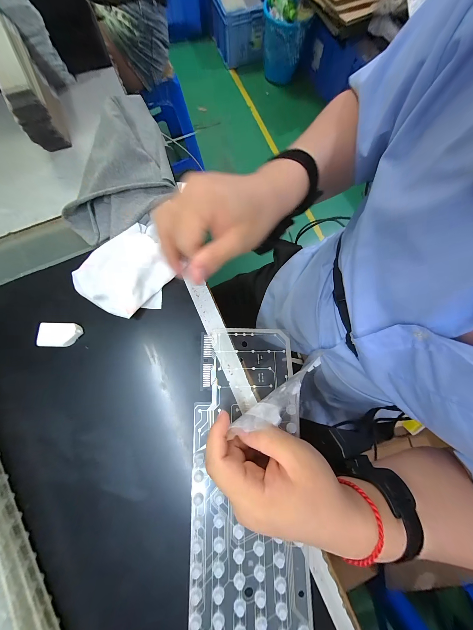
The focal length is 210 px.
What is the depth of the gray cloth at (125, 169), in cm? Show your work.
Edges: (142, 98), (85, 242)
True size ~ 19.5 cm
Size in the image = sqrt((142 - 85)**2 + (242 - 98)**2) = 155 px
Depth = focal length * true size / size in the image = 210 * 19.5 / 155 = 26.4 cm
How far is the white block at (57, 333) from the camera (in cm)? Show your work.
Edges: (37, 334), (82, 335)
True size ~ 5.0 cm
Size in the image = sqrt((82 - 37)**2 + (335 - 334)**2) = 45 px
Depth = focal length * true size / size in the image = 210 * 5.0 / 45 = 23.3 cm
